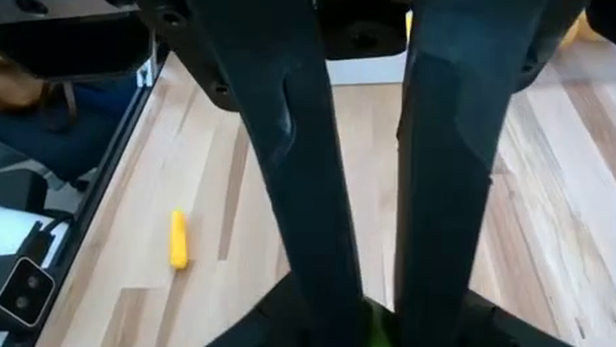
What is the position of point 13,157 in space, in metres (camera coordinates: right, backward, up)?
(-0.799, -1.191, 0.043)

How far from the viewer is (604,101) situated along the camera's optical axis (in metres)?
0.47

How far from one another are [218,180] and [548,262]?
30.8cm

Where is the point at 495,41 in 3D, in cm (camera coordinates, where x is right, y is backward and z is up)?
(2.7, -6.2, 1.9)

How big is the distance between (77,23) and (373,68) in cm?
43.5

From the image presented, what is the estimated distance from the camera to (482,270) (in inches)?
13.32

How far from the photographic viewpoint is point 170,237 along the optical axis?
381 millimetres

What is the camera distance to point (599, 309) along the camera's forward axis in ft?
1.00

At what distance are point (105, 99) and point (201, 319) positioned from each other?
34.79 inches

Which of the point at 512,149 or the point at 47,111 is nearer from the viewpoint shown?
the point at 512,149

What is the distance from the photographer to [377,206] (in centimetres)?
39.6

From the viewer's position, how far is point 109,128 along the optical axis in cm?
106.0

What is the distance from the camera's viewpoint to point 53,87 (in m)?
1.10

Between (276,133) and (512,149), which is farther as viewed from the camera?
(512,149)

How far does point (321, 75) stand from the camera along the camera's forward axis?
0.215ft

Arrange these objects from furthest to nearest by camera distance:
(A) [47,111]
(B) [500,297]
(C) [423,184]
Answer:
(A) [47,111]
(B) [500,297]
(C) [423,184]

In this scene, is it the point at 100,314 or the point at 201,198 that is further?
the point at 201,198

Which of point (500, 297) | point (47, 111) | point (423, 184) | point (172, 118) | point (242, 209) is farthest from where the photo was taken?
point (47, 111)

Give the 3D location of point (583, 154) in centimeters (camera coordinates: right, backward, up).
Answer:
(26.9, -41.4, 1.8)

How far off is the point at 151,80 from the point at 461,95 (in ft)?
1.90

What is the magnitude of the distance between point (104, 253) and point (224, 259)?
0.367ft

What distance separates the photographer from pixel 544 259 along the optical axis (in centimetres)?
33.9

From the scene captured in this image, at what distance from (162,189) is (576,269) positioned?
37.9cm
